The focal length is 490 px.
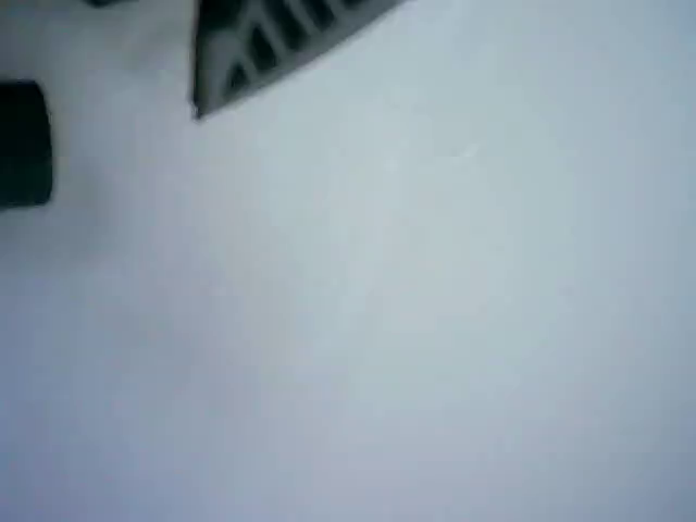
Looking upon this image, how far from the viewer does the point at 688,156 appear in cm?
16.2

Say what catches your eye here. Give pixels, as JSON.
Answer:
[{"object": "sleeve", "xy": [24, 143]}]

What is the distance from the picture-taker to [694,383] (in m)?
0.158

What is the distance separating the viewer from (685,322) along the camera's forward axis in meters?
0.160

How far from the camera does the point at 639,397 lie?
0.538 feet
